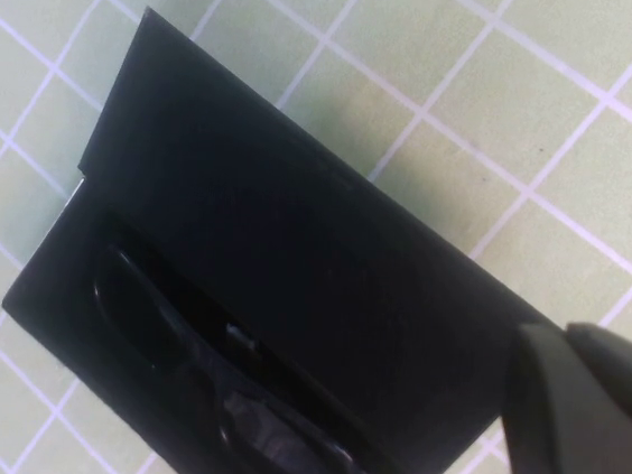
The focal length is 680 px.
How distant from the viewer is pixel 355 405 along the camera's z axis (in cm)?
21.9

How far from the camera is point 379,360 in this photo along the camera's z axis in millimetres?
214

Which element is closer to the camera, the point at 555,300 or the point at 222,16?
the point at 555,300

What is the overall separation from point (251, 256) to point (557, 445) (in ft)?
0.515

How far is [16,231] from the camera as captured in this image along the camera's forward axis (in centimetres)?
30.6

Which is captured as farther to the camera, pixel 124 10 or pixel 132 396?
pixel 124 10

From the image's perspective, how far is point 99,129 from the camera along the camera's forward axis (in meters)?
0.246

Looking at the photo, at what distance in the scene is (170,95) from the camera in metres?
0.234

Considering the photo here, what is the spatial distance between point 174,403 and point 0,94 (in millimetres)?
169

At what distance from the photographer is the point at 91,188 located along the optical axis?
24.8 centimetres

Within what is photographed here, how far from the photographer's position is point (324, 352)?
0.221 meters

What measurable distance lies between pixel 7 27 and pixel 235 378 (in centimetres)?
19.6

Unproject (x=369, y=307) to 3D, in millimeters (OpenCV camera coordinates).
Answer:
(17, 22, 214)

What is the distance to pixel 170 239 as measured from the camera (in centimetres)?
23.8

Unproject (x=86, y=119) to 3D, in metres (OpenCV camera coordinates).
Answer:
(-0.100, -0.051, 0.297)

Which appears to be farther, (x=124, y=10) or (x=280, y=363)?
(x=124, y=10)

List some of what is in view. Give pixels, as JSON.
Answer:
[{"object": "glasses", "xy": [188, 365]}]

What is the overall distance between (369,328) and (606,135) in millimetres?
109
